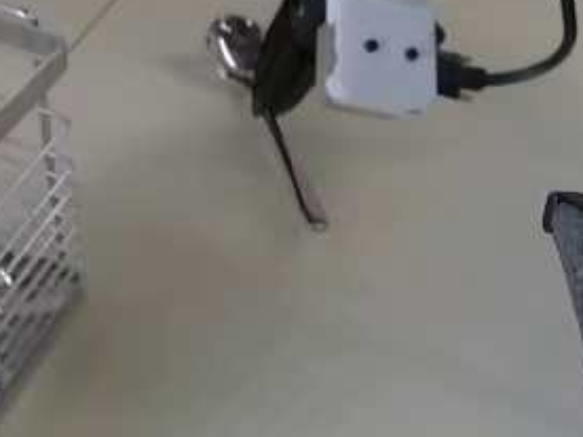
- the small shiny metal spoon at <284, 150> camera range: 43 cm
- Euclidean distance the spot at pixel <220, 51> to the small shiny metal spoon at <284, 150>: 8 cm
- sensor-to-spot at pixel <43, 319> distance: 34 cm
